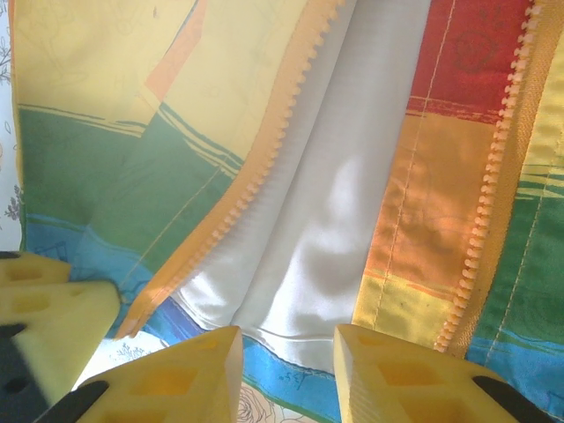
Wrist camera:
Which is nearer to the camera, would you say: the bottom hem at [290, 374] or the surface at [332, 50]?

the surface at [332, 50]

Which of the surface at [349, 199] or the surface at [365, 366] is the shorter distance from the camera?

the surface at [365, 366]

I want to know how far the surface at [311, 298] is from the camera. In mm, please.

135 millimetres

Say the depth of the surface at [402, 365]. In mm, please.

72 millimetres

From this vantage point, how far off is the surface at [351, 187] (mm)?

123 millimetres

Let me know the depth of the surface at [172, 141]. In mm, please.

127 millimetres

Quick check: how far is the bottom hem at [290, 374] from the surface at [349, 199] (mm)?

80 millimetres

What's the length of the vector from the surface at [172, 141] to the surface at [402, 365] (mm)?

104 millimetres

